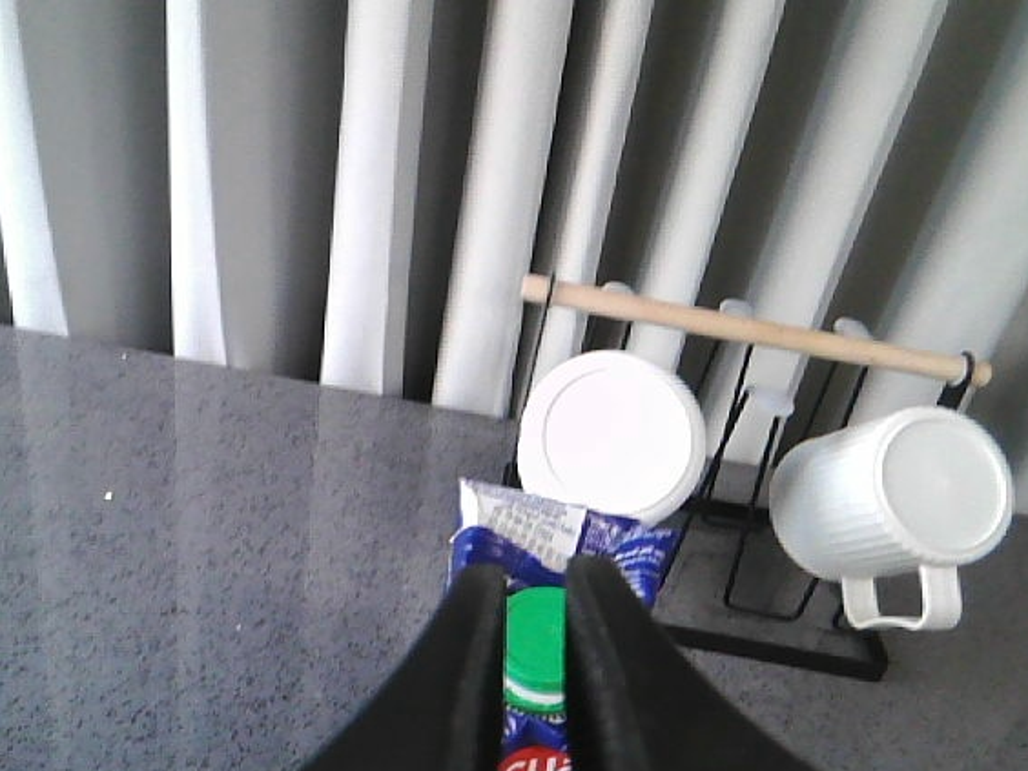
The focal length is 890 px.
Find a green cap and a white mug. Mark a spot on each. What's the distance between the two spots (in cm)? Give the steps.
Green cap: at (534, 664), depth ~ 21.9 cm
White mug: at (899, 493), depth ~ 41.0 cm
Offset in the image plane ~ 16.4 cm
Depth offset = 41.0 - 21.9 = 19.1 cm
Total distance = sqrt(offset in the image plane**2 + depth offset**2) = sqrt(16.4**2 + 19.1**2) = 25.2 cm
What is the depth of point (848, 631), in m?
0.528
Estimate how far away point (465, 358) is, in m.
0.633
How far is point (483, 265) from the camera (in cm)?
58.3
